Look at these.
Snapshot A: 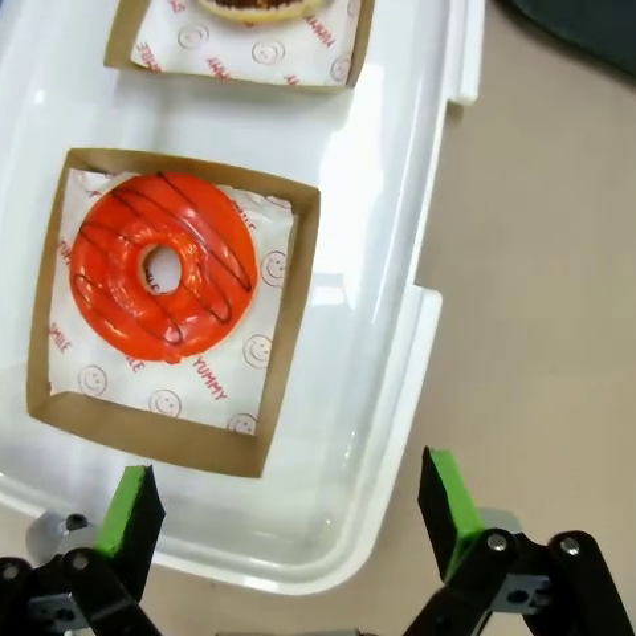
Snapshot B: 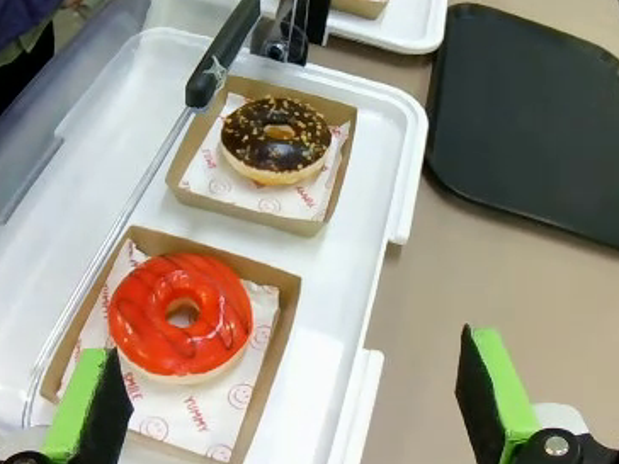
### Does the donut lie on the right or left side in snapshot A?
left

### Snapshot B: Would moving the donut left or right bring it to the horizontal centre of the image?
right

